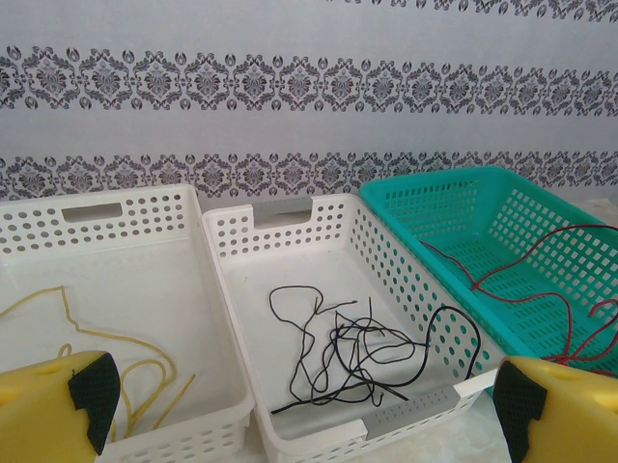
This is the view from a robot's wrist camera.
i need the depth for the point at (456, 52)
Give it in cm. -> The point at (456, 52) sits about 52.1 centimetres away.
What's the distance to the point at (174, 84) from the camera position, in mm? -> 474 millimetres from the camera.
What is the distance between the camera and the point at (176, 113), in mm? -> 494 millimetres.
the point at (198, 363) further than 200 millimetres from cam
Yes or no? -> Yes
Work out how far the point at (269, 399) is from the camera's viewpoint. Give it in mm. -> The depth is 349 millimetres.
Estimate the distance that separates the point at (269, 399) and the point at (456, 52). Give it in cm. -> They're about 50.2 centimetres apart.
